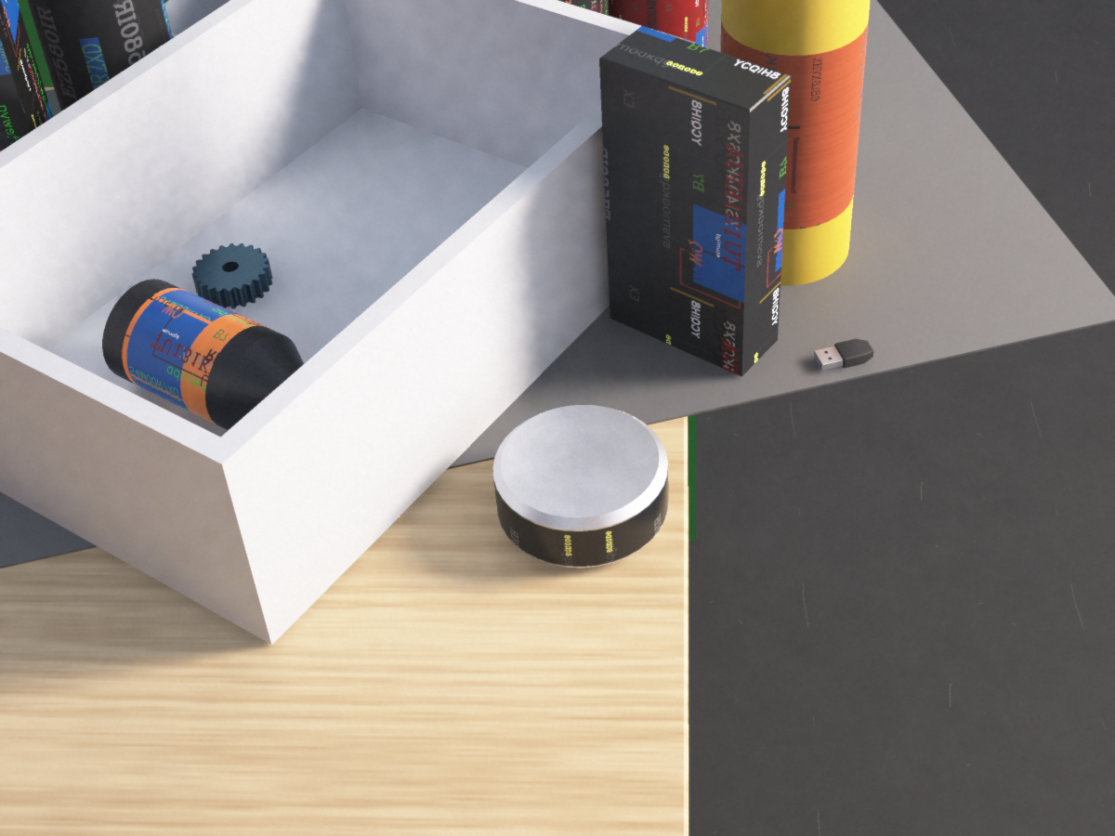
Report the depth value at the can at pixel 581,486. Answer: 31.2 inches
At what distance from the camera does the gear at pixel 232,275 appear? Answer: 37.5 inches
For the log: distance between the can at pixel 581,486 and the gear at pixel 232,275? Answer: 10.9 inches
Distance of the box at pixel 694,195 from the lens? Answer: 32.7 inches
